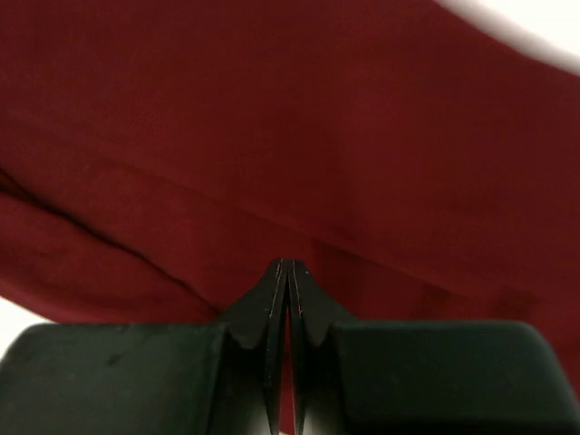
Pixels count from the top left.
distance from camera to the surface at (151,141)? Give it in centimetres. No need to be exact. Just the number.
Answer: 19
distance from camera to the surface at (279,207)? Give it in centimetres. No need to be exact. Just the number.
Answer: 20
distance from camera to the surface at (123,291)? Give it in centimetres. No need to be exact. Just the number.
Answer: 21
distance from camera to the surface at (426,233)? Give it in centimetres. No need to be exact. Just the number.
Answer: 20
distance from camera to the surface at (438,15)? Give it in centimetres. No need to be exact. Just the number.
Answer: 17
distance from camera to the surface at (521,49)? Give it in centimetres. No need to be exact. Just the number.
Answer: 17
